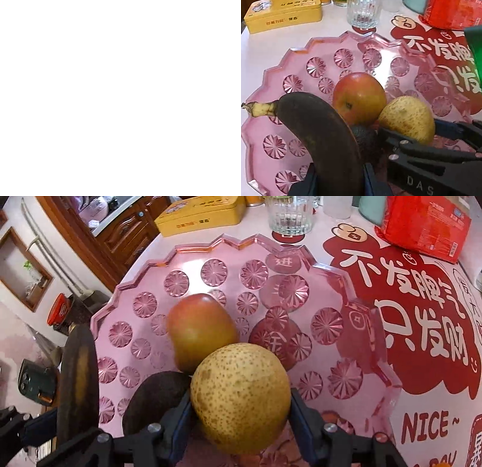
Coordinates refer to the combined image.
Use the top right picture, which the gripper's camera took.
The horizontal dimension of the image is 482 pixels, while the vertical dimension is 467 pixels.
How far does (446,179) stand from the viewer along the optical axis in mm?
78

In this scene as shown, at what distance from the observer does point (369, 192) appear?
83mm

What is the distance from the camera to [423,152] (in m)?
0.114

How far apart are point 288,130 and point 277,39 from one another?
241mm

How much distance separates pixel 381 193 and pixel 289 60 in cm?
19.6

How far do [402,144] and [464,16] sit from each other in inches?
19.53

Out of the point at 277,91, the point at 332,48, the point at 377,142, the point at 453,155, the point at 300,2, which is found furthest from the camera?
the point at 300,2

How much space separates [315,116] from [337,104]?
97mm

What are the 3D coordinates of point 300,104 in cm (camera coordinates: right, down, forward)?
(-4.2, 0.4, 11.6)

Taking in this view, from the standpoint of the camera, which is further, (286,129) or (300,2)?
(300,2)

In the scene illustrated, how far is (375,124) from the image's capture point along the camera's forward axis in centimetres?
19.9

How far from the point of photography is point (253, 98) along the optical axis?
0.171m

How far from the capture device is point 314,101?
118 mm

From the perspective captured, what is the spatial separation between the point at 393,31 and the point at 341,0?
0.170 metres

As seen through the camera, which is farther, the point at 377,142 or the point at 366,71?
the point at 366,71

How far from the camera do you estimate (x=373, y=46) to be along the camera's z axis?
0.257 meters

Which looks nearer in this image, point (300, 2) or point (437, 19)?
point (300, 2)

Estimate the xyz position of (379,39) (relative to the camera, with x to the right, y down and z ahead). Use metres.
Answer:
(0.028, -0.089, 0.254)

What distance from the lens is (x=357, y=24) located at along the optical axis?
0.375 metres

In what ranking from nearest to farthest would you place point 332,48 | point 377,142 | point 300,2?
point 377,142 → point 332,48 → point 300,2

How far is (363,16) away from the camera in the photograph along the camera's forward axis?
35.8cm

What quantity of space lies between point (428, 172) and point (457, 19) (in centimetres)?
50.0

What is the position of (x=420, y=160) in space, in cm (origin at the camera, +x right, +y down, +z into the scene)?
(4.0, 3.9, 10.5)
